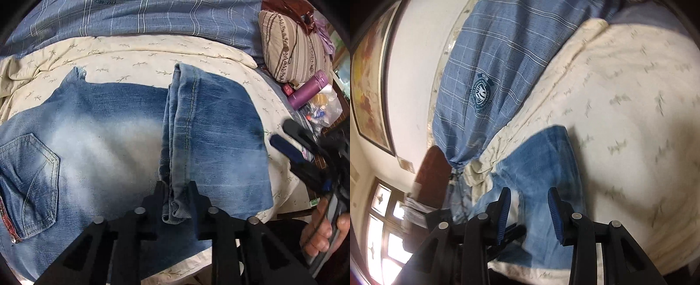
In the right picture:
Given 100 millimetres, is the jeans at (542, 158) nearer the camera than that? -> no
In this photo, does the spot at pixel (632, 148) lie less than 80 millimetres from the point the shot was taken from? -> no
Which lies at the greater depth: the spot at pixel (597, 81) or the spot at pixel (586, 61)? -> the spot at pixel (586, 61)
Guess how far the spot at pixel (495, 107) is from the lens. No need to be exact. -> 493 millimetres
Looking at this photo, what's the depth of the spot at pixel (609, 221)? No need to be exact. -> 105 millimetres
